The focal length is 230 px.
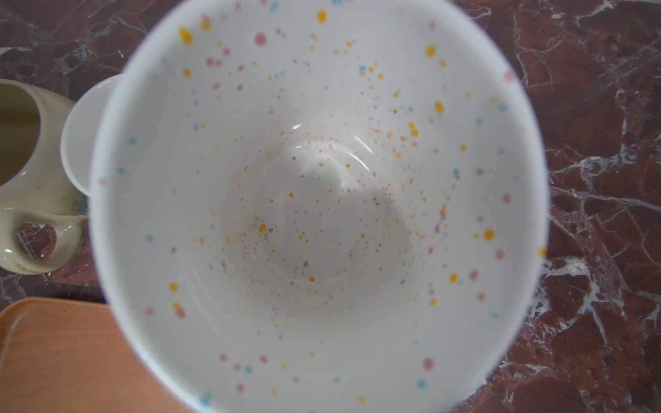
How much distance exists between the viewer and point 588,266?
0.781 feet

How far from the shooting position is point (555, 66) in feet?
0.925

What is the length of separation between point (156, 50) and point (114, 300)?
0.147 ft

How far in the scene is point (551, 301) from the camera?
0.760ft

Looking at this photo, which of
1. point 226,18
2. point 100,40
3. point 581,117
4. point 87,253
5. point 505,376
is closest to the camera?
point 226,18

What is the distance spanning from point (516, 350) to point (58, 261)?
1.361 ft

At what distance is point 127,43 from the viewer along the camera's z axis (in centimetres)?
29.1

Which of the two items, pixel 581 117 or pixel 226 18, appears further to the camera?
pixel 581 117

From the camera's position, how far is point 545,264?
0.238 meters

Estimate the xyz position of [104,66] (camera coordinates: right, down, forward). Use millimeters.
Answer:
(-265, -163, 285)

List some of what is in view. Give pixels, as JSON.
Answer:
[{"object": "cream-yellow mug", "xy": [25, 171]}]

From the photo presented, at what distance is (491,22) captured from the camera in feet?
0.964

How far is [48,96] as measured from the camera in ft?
0.573

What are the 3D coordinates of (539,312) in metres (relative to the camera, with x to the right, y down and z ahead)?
(0.216, 0.096, 0.230)

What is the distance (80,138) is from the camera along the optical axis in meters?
0.152

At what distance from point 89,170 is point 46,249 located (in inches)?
6.94

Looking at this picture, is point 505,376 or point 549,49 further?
point 549,49

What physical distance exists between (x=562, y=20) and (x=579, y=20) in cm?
2.1
